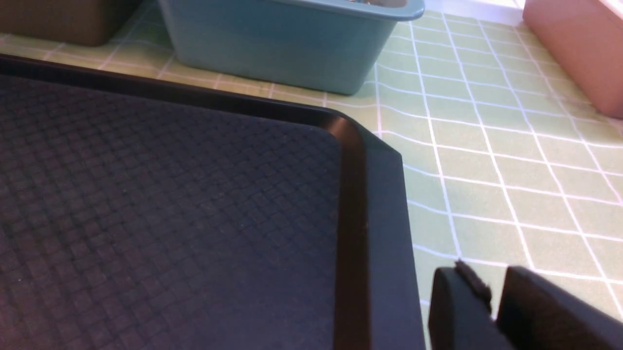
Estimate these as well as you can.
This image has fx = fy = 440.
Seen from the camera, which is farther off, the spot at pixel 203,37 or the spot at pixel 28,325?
The spot at pixel 203,37 sits farther back.
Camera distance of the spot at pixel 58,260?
Roughly 242 mm from the viewpoint.
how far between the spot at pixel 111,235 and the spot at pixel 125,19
Around 276 mm, point to point.
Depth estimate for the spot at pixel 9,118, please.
Estimated at 318 mm.
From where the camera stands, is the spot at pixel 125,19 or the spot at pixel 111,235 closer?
The spot at pixel 111,235, it seems.
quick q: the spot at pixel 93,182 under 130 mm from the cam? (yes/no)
no
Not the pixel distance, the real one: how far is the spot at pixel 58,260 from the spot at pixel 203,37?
My estimate is 216 mm.
